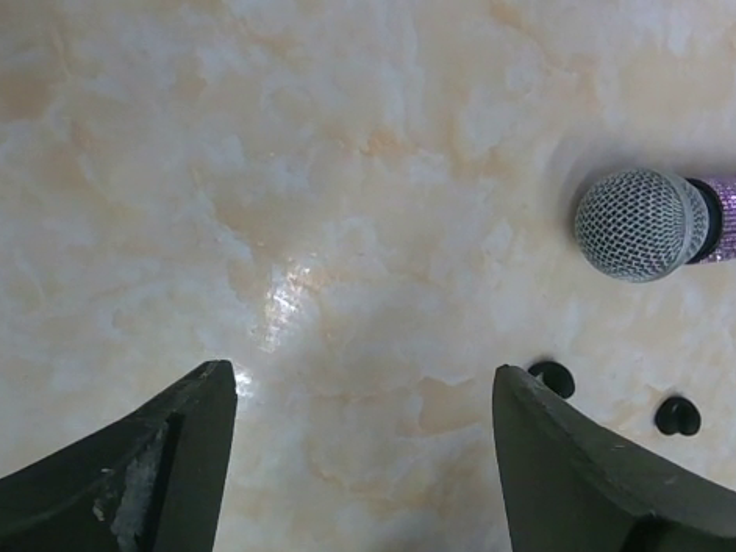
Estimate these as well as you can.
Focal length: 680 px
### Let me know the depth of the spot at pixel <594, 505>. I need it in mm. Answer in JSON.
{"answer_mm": 82}

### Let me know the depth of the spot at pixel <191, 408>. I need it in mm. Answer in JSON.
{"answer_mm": 112}

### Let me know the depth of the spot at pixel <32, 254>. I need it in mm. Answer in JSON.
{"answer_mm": 214}

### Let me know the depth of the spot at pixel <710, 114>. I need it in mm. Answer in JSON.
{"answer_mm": 342}

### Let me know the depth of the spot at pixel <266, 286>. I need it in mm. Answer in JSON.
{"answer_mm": 254}

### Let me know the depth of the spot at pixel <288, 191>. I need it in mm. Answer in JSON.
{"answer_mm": 248}

